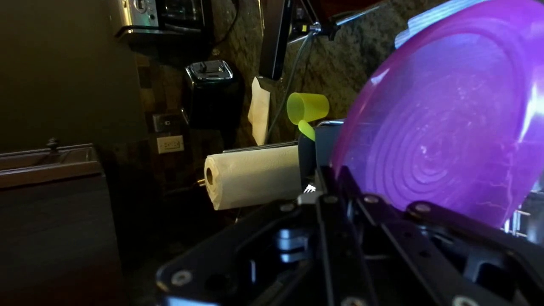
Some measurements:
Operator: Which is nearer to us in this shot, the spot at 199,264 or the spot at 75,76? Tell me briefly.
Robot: The spot at 199,264 sits closer.
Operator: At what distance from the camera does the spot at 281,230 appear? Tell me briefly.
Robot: Approximately 11.4 centimeters.
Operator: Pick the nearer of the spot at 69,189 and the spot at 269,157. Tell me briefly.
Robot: The spot at 69,189 sits closer.
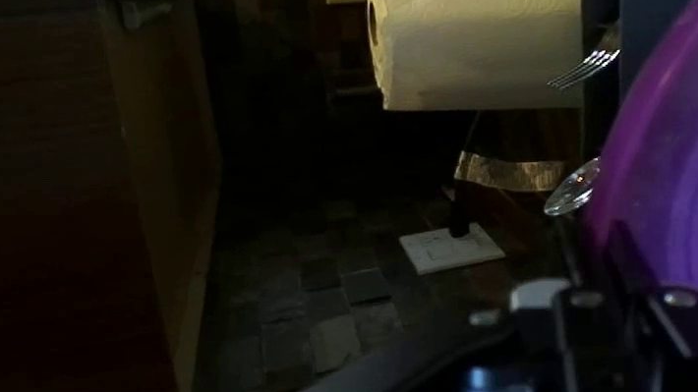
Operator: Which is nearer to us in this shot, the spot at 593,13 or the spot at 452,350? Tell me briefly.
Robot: The spot at 452,350 sits closer.
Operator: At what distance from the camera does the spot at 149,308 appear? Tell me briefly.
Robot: Approximately 61.7 centimeters.
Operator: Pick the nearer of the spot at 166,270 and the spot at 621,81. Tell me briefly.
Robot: The spot at 621,81 sits closer.
